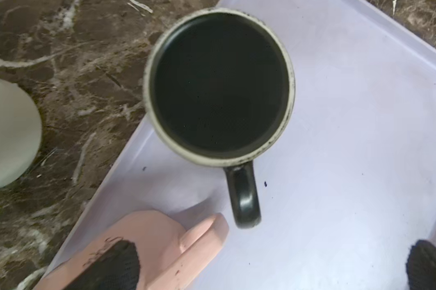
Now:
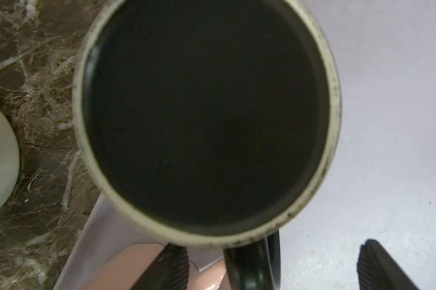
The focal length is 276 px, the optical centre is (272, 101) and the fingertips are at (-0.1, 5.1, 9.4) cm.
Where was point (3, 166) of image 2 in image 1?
[31, 140]
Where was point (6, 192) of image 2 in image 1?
[24, 166]
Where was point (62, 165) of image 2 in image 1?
[77, 145]
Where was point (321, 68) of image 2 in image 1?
[284, 63]
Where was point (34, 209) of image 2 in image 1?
[45, 184]
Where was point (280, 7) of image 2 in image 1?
[265, 35]
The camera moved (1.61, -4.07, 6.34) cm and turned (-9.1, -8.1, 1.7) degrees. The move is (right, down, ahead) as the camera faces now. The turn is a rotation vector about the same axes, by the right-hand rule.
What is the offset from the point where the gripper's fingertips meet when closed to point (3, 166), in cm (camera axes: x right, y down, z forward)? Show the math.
In image 1: (31, 140)
Lens distortion: small
Without the rotation = (31, 140) rotated by (9.1, 8.1, -1.7) degrees = (95, 100)
Parallax in x = 95 - 3 = 92 px
Pixels from centre = 95 - 272 = -177 px
Depth = (focal length · move right - pixels from centre · move ahead) / parallax = (276 · 1.61 - (-177) · 6.34) / 92 = (444.36 - (-1122.18)) / 92 = 1566.54 / 92 = 17.0 cm
Right of the camera ≈ -16.6 cm
Down from the camera ≈ 3.8 cm
From the fingertips = (right, down, depth) - fingertips = (-16.6, 3.8, 17.0) - (-0.1, 5.1, 9.4) = (-16.5, -1.3, 7.6) cm
Is that point where the fingertips would close? no
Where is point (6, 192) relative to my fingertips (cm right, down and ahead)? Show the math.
In image 1: (24, 166)
Lens distortion: small
Without the rotation = (24, 166) rotated by (9.1, 8.1, -1.7) degrees = (93, 123)
Parallax in x = 93 - 6 = 87 px
Pixels from centre = 93 - 272 = -179 px
Depth = (focal length · move right - pixels from centre · move ahead) / parallax = (276 · 1.61 - (-179) · 6.34) / 87 = (444.36 - (-1134.86)) / 87 = 1579.22 / 87 = 18.2 cm
Right of the camera ≈ -17.6 cm
Down from the camera ≈ 5.7 cm
From the fingertips = (right, down, depth) - fingertips = (-17.6, 5.7, 18.2) - (-0.1, 5.1, 9.4) = (-17.5, 0.6, 8.8) cm
Is that point where the fingertips would close? no
